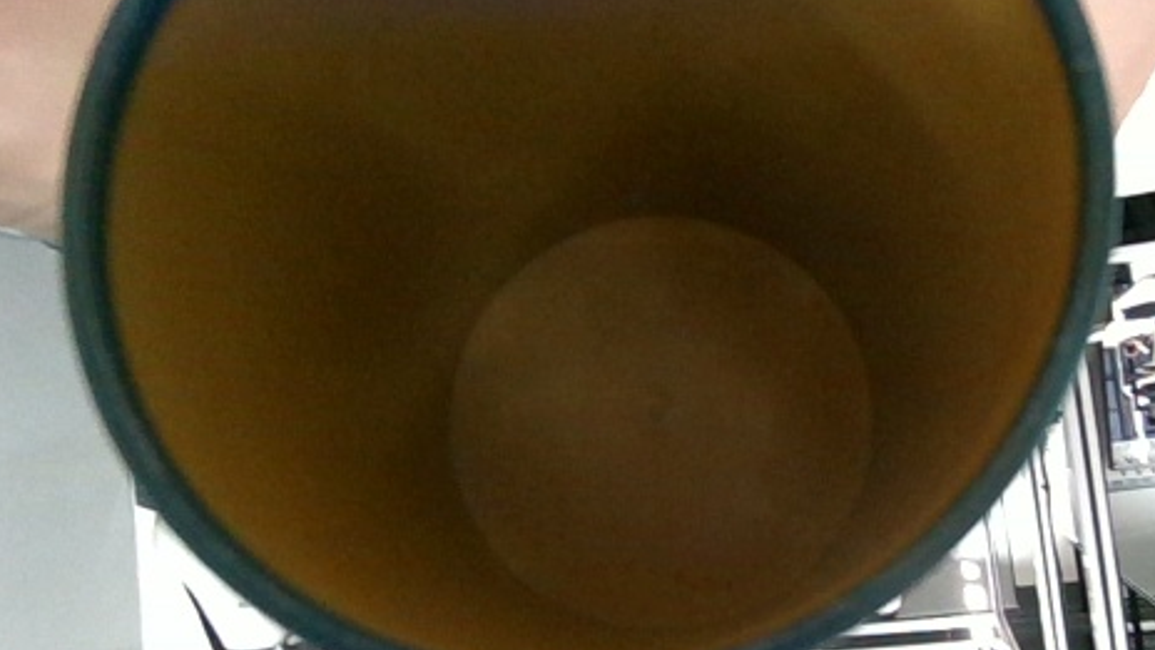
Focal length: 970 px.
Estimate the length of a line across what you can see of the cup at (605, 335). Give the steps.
Actual size ~ 8.2 cm
Opposite edges: (118, 5), (937, 559)
Size in the image = sqrt((937 - 118)**2 + (559 - 5)**2) = 989 px
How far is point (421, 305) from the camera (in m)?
0.137
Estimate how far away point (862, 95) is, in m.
0.113
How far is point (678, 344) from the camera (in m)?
0.154
